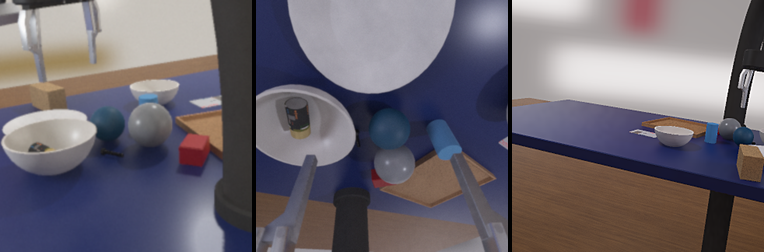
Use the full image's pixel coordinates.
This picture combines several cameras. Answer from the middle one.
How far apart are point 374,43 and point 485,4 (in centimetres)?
11.5

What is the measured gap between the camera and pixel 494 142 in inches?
12.56

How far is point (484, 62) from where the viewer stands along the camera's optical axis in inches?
8.21

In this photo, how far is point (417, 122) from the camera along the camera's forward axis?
265 mm

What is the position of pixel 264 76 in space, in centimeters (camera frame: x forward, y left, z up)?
(18.9, 13.9, 5.9)

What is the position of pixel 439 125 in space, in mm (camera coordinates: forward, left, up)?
(255, -86, 1)

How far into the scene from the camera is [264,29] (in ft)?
0.520

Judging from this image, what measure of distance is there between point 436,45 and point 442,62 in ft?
0.118

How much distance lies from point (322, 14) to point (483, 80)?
0.687 feet

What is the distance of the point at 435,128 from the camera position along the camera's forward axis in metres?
0.253

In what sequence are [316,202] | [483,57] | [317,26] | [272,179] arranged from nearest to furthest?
1. [317,26]
2. [483,57]
3. [272,179]
4. [316,202]

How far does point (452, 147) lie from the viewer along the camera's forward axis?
0.228 m

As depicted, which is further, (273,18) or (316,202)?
(316,202)

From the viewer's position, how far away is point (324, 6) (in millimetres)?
148

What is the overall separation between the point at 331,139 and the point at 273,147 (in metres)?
0.077

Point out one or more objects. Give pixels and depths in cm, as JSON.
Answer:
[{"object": "bolt", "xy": [357, 138], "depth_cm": 26.4}, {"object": "tray", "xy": [435, 180], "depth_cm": 39.2}, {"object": "ball", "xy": [394, 164], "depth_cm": 24.1}, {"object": "cylinder", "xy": [443, 139], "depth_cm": 23.5}, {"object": "battery", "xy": [298, 117], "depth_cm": 19.5}, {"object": "plate", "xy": [371, 39], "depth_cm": 17.2}]

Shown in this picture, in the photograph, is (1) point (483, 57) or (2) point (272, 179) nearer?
(1) point (483, 57)

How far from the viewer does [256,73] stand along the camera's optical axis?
18.6 centimetres
